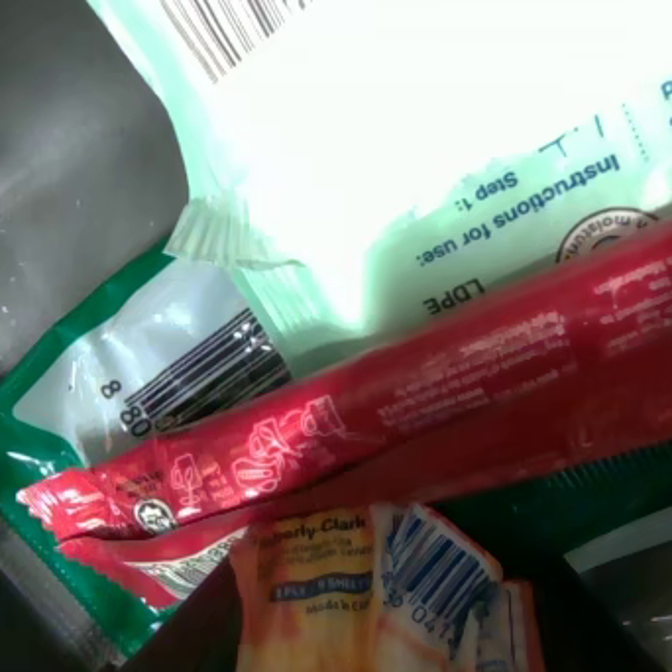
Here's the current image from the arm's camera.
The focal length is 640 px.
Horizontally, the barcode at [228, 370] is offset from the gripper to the left.
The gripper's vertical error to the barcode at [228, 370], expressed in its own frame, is 3 centimetres up.
